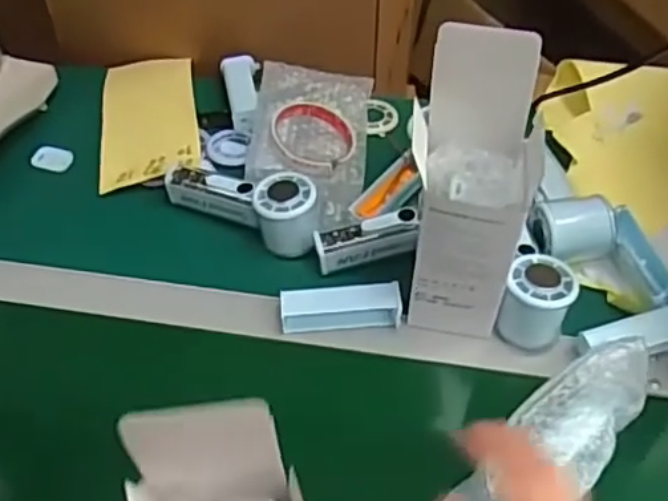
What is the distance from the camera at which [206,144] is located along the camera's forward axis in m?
0.788

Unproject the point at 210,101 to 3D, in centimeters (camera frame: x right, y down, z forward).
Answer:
(-14.0, -16.9, 86.4)

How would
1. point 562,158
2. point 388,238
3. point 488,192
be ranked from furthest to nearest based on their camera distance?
point 562,158 → point 388,238 → point 488,192

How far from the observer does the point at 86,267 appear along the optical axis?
720 millimetres

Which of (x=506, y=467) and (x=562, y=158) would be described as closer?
(x=506, y=467)

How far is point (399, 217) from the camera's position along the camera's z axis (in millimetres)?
675

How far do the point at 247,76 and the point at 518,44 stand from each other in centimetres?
39.6

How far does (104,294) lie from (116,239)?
0.055 metres

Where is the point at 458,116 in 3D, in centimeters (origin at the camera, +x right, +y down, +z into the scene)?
(8.9, -9.6, 55.2)

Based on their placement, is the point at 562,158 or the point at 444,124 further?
the point at 562,158

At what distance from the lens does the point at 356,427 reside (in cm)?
80.5

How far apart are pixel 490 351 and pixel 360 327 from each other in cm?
11.3

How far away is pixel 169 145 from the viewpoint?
769mm

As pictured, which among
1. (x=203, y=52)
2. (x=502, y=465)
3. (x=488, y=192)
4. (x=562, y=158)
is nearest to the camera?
(x=502, y=465)

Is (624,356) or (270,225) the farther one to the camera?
(270,225)

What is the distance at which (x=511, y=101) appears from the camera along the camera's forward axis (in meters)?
0.532

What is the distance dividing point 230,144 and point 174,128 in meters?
0.059

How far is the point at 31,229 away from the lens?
28.76 inches

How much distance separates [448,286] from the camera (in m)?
0.600

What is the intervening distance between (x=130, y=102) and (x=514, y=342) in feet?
1.563

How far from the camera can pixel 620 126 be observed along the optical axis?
77.6 cm

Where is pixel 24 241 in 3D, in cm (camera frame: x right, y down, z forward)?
(-29.8, -0.9, 72.2)

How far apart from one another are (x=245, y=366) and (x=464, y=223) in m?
0.340
